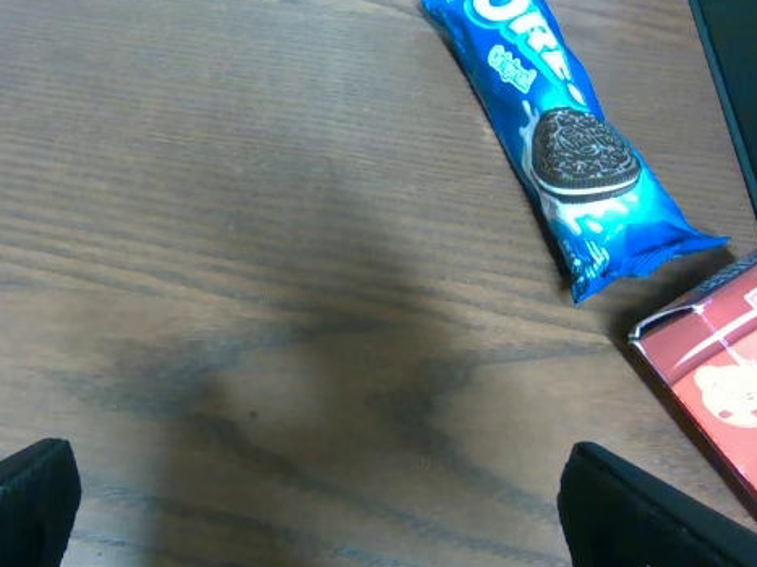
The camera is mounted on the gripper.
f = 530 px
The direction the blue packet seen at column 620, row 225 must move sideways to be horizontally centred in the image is left.
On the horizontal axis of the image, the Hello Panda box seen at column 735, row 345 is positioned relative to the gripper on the right.
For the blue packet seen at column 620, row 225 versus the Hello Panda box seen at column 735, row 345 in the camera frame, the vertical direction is up.
